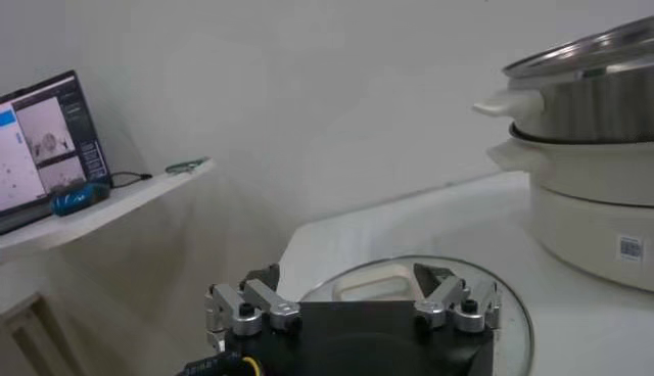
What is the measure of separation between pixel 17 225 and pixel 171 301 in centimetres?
43.7

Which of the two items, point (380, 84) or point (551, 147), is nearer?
point (551, 147)

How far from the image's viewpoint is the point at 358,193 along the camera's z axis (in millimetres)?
745

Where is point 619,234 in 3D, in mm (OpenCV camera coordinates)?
(253, 38, 290)

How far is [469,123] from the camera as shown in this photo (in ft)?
2.19

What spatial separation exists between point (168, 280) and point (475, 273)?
2.616 feet

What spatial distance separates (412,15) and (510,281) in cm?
50.3

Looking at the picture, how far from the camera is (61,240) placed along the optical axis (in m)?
0.36

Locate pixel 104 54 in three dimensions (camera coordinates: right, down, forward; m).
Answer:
(-0.504, -0.305, 0.742)

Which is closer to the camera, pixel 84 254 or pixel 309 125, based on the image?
pixel 309 125

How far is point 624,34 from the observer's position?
414 millimetres

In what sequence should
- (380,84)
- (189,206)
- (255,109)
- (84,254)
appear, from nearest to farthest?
1. (380,84)
2. (255,109)
3. (189,206)
4. (84,254)

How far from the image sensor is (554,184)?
33.7 cm

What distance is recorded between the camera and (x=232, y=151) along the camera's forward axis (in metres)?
0.76

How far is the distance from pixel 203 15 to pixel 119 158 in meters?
0.40

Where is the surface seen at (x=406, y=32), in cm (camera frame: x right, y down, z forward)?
(14.5, -30.3, 63.8)

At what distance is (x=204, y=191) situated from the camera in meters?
0.80

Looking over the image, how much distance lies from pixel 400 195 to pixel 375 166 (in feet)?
0.28

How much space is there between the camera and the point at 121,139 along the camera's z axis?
798mm

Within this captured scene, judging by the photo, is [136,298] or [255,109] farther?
[136,298]

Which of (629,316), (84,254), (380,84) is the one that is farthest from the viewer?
(84,254)

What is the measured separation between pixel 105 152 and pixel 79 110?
0.14m

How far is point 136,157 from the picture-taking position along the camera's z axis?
805mm
